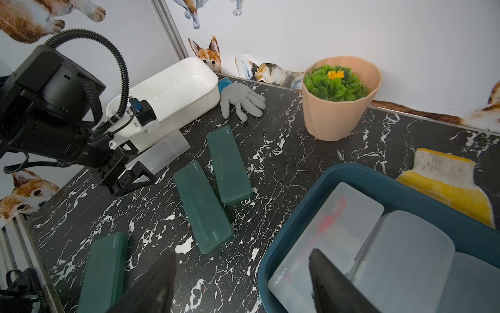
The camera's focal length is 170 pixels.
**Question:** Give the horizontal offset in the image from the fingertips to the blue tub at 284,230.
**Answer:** right by 2.4 in

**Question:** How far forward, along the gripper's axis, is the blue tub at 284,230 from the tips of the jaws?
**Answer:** 5.1 in

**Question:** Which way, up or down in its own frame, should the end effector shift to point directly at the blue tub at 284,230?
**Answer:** down

